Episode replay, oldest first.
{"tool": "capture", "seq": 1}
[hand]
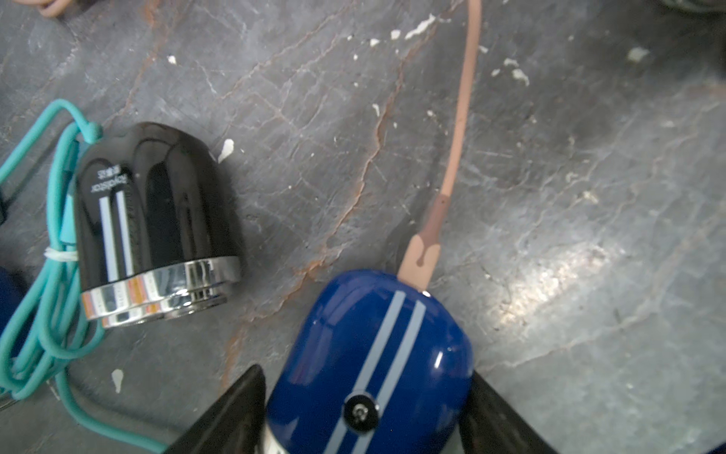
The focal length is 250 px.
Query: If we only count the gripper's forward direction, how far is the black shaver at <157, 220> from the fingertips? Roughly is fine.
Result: Approx. 17 millimeters.
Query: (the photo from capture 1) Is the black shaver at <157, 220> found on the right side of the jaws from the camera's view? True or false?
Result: False
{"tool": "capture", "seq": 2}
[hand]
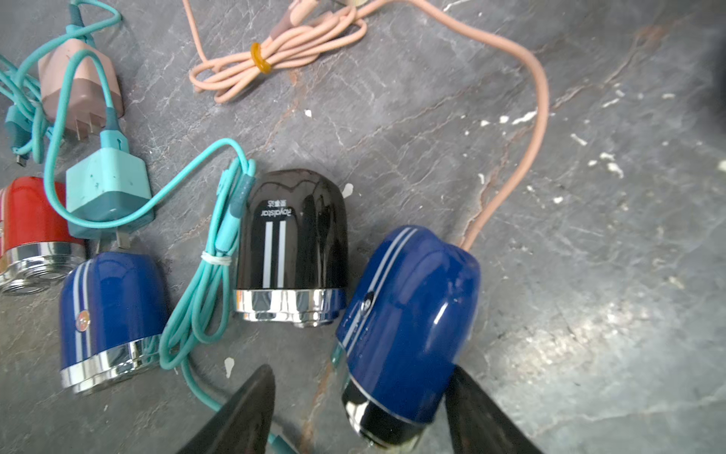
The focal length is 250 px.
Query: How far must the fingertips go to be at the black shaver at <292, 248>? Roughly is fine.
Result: About 55 millimeters.
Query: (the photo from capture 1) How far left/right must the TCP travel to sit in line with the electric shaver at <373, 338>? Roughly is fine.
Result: Roughly 4 millimeters to the right.
